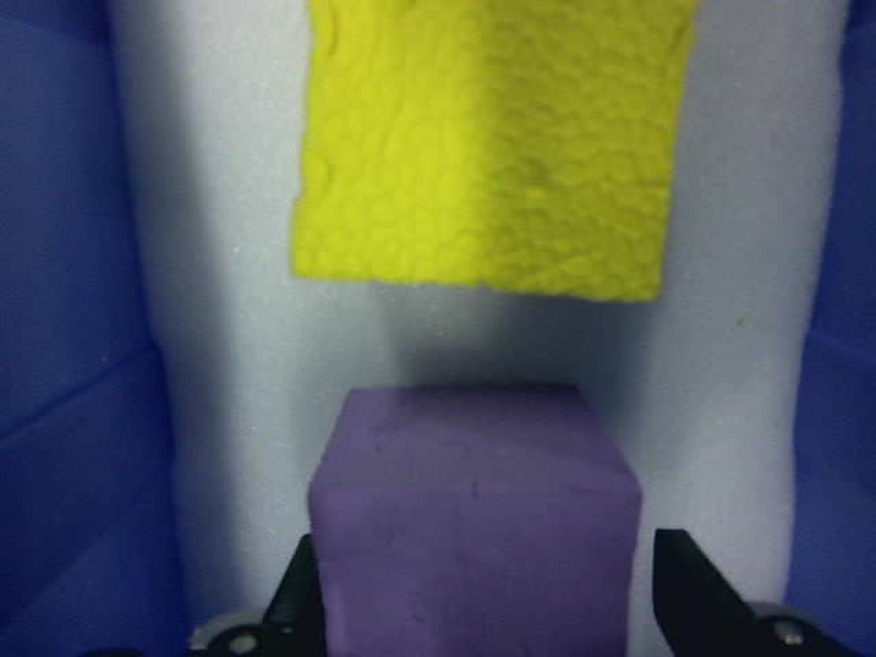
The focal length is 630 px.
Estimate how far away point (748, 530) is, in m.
0.183
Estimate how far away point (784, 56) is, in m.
0.151
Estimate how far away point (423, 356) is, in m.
0.171
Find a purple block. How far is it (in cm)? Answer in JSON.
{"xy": [475, 509], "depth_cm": 12.2}
